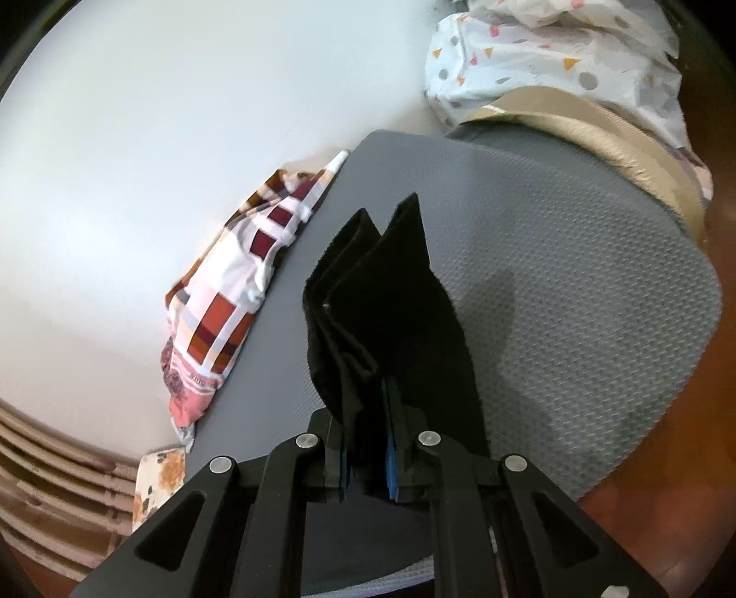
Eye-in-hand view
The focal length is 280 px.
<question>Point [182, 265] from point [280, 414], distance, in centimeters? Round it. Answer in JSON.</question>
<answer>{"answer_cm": 48}</answer>
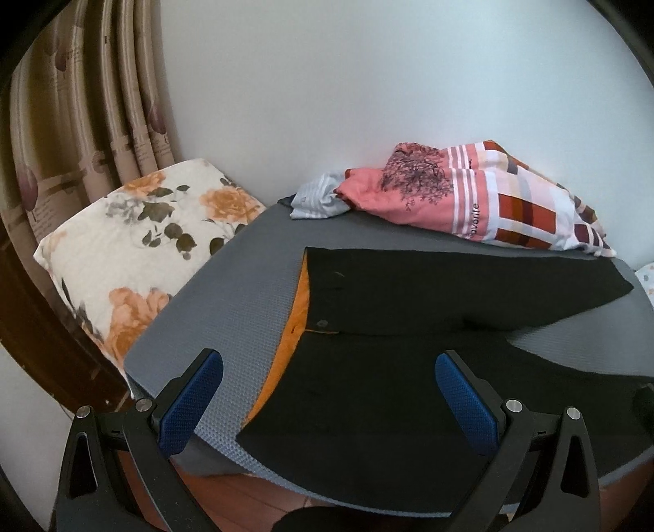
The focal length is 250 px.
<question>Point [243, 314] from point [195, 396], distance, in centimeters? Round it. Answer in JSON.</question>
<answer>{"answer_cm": 31}</answer>
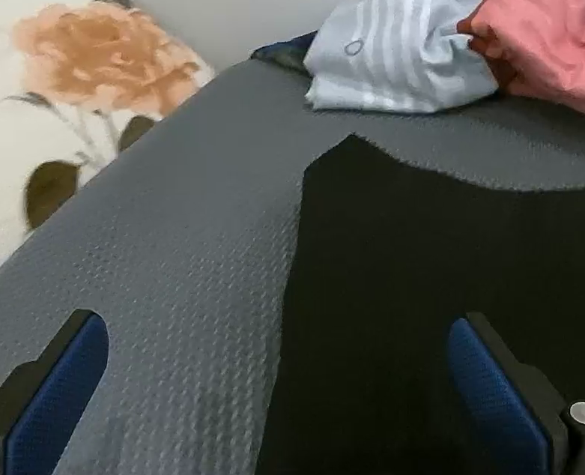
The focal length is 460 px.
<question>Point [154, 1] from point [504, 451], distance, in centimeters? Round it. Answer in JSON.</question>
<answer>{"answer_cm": 57}</answer>
